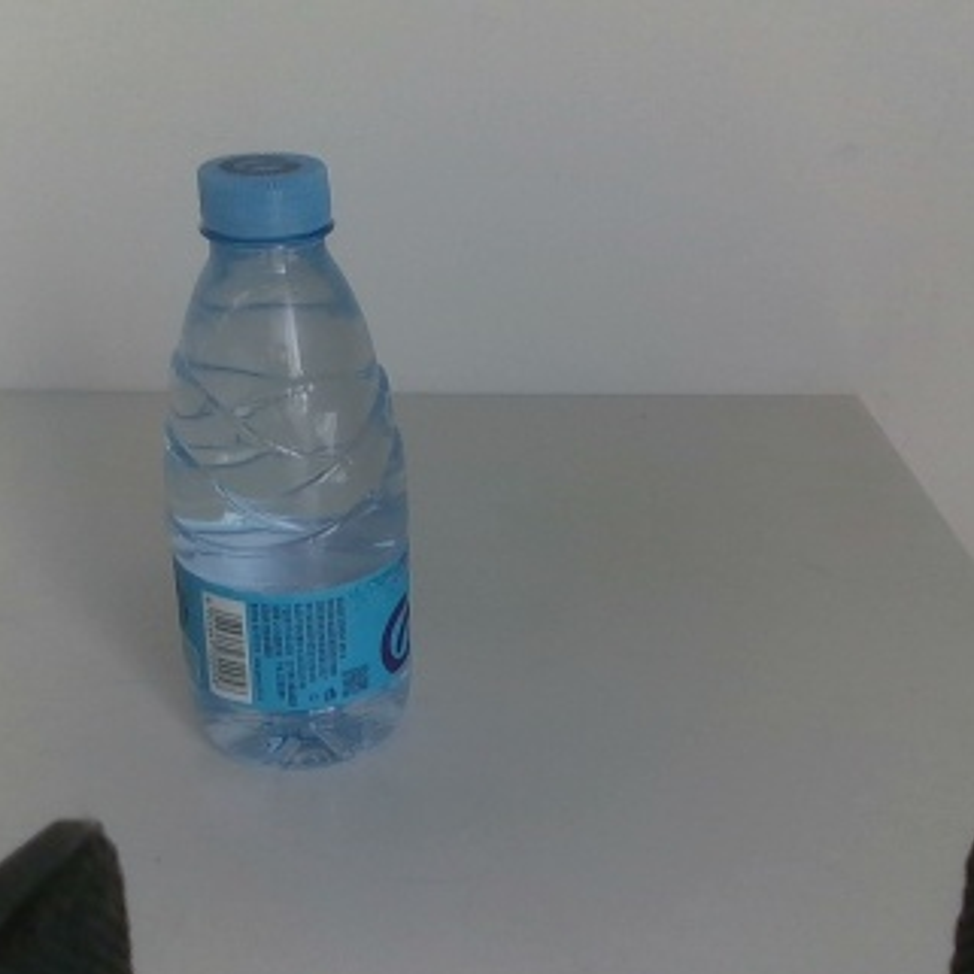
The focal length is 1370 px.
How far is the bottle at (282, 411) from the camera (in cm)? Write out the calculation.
Real span: about 16.6 cm
Opposite edges: (272, 157), (296, 767)
Span in the image = sqrt((296 - 272)^2 + (767 - 157)^2) = 610 px
Depth = focal length * real span / span in the image = 1370 * 16.6 / 610 = 37.3 cm
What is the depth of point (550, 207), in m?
0.624
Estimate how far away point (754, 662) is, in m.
0.468
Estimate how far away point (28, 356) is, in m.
0.643
